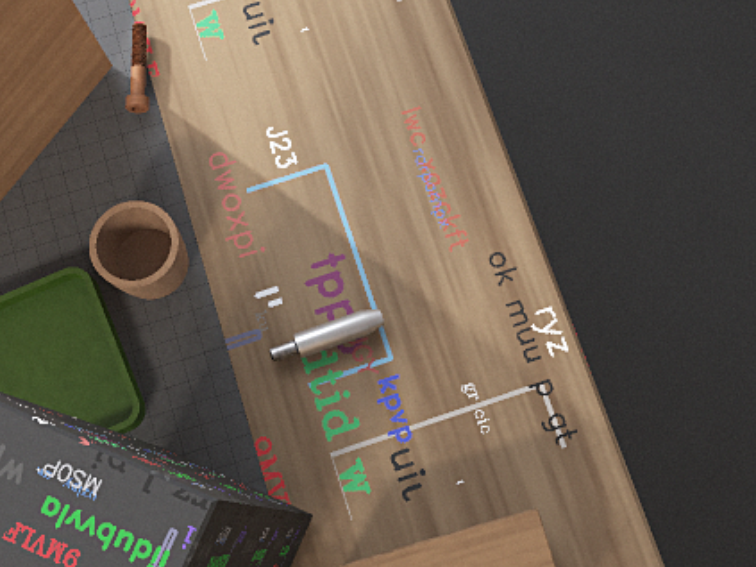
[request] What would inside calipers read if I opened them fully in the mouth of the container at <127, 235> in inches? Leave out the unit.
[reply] 1.1
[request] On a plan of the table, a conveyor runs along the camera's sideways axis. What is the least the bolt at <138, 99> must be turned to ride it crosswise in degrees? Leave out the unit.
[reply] 3
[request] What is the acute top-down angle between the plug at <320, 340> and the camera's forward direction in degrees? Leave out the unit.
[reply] 75
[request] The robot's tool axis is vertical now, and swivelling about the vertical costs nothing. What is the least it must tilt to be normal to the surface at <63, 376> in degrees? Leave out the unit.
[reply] 0
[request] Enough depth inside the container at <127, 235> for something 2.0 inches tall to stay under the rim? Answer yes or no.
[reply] No
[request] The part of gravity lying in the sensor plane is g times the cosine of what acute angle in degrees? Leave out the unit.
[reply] 77
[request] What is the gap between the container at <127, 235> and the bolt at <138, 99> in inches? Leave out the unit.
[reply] 1.9
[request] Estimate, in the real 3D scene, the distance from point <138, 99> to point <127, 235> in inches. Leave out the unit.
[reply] 2.2
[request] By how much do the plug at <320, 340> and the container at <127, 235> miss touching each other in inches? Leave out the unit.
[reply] 1.7
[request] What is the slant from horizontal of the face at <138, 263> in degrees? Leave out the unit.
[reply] 0
